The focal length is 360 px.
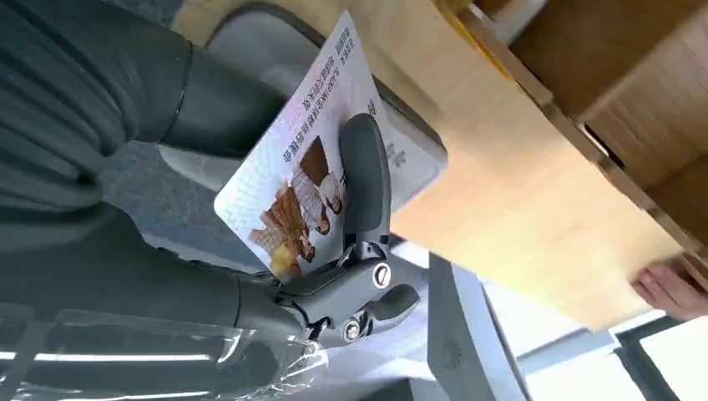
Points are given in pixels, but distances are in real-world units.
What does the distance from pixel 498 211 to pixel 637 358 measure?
10.522 feet

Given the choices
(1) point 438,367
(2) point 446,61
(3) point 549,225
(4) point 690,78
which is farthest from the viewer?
(1) point 438,367

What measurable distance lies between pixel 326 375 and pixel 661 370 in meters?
2.329

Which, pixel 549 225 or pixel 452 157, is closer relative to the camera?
pixel 452 157

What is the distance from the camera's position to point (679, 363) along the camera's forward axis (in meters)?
2.447

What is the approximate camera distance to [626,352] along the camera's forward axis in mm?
2602

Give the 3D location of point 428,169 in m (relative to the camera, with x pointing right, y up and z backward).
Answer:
(0.038, 0.017, -0.184)

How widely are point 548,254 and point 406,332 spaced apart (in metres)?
2.032

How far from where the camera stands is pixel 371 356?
7.902ft

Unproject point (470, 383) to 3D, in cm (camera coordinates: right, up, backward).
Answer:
(34.8, -54.3, -107.8)

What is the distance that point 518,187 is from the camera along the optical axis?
24.5 centimetres

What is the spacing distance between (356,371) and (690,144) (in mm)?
2719

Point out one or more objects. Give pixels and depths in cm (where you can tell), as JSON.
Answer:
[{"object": "grey sensor", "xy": [409, 150], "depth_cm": 17.4}, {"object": "card", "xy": [309, 167]}]

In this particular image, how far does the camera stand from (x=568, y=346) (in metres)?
2.708

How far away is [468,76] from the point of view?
6.99 inches

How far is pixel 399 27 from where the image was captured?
157mm

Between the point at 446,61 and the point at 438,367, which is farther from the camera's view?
the point at 438,367

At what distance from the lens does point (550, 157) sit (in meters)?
0.228
